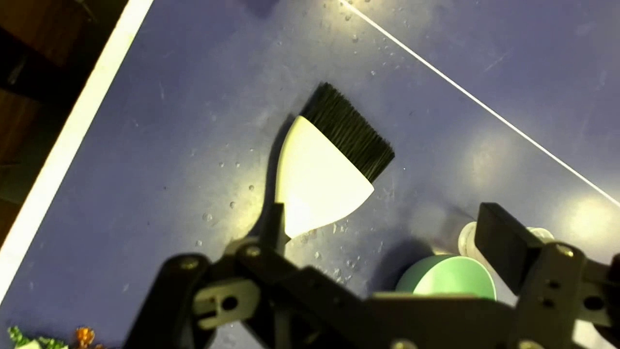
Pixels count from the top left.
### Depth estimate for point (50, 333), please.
~0.375 metres

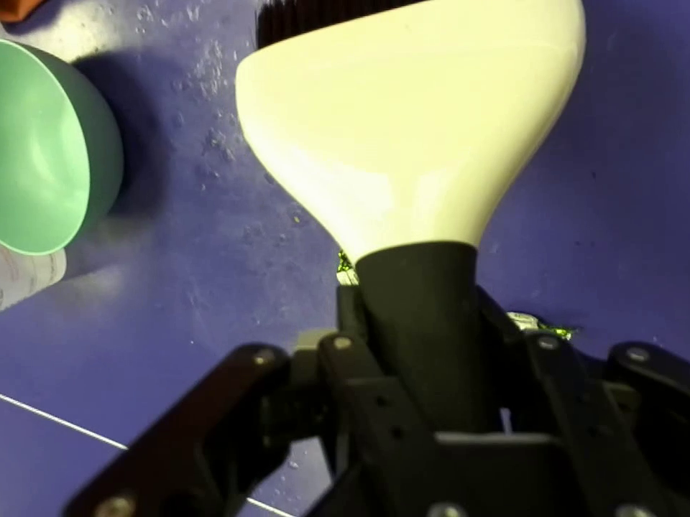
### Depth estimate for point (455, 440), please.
~0.098 metres

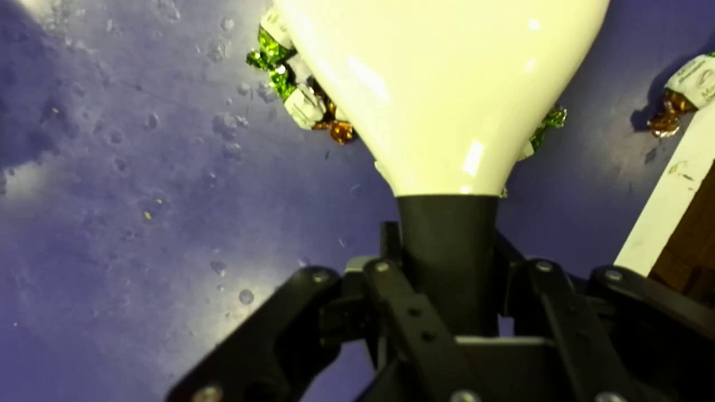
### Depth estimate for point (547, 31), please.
~0.129 metres

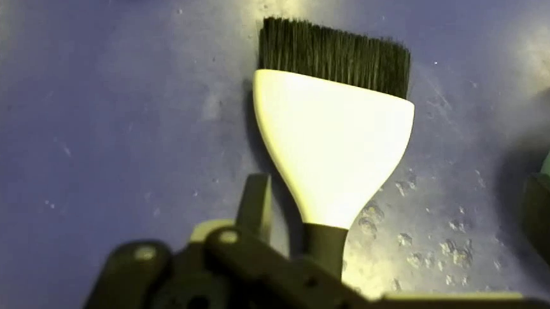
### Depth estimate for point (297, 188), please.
~0.368 metres

